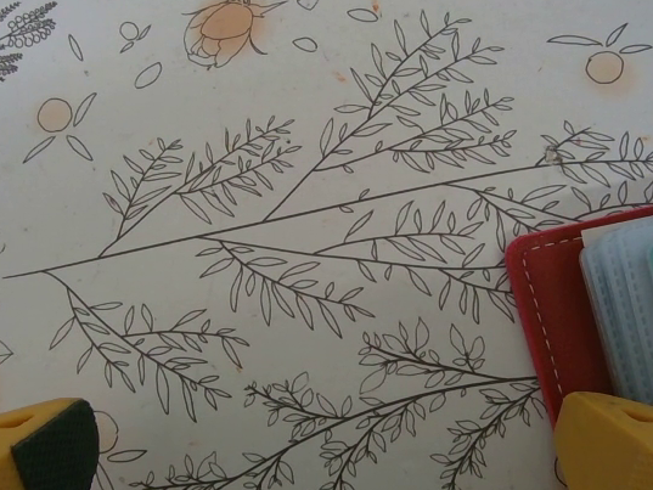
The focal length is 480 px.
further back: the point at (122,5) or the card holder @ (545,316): the point at (122,5)
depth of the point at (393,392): 10.3 cm
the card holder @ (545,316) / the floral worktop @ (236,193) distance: 7.3 cm
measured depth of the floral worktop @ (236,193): 11.2 cm
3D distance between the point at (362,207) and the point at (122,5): 8.2 cm
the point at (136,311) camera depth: 10.9 cm
